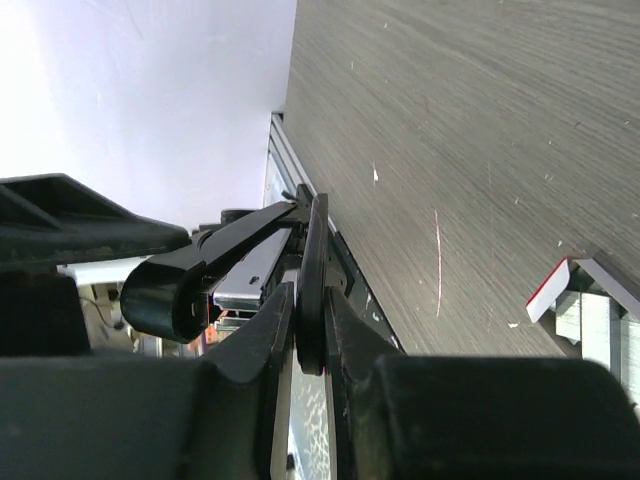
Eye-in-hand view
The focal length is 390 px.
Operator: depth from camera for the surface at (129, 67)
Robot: 23.2 inches
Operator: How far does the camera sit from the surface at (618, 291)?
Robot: 6.4 inches
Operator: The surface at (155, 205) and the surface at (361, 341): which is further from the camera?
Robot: the surface at (155, 205)
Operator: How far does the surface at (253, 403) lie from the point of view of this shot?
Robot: 1.9 inches
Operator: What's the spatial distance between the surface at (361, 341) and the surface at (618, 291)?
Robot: 5.5 inches
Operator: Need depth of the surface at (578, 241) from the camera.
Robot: 7.3 inches
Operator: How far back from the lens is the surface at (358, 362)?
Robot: 3.0 inches
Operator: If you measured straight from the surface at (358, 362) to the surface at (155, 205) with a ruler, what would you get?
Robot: 29.8 inches
